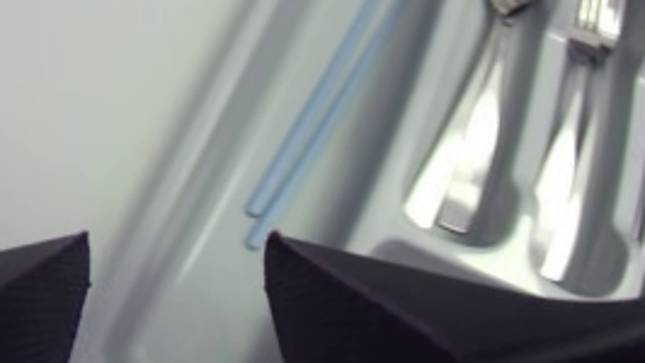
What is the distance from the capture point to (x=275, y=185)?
0.889ft

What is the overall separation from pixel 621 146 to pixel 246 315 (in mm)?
218

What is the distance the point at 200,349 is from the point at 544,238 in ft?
0.592

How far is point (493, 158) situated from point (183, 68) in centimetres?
17.4

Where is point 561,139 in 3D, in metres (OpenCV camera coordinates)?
(0.134, -0.019, 0.286)

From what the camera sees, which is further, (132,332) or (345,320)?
(132,332)

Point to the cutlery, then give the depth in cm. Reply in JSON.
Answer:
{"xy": [491, 81], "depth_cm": 29.3}

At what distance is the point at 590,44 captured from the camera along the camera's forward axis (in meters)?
0.300

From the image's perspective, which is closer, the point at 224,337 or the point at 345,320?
the point at 345,320

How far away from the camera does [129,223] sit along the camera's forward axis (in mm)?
264

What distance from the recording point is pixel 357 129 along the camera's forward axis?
28.3 centimetres

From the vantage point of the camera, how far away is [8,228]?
0.257m

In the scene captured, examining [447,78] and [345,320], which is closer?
[345,320]

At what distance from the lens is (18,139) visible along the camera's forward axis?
0.889 feet

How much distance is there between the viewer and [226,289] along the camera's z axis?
0.848 feet

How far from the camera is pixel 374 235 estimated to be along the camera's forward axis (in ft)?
0.744

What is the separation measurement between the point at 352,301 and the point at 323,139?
19.9 centimetres

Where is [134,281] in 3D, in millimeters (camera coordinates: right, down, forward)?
(-77, 44, 222)
